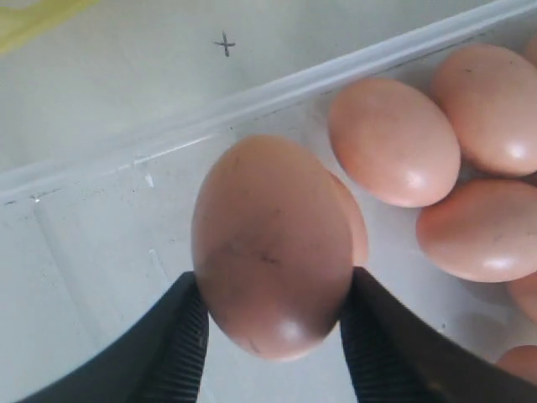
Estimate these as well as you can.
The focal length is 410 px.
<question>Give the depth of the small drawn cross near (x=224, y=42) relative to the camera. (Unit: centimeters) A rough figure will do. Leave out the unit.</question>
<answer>18</answer>
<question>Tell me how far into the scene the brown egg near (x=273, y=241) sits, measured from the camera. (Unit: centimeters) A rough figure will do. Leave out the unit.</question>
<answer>10</answer>
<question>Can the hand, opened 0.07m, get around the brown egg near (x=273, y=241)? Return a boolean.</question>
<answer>true</answer>
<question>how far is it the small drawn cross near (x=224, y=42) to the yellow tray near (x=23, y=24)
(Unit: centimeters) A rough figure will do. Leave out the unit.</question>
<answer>8</answer>
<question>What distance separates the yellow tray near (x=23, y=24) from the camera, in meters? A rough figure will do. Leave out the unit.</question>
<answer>0.17</answer>
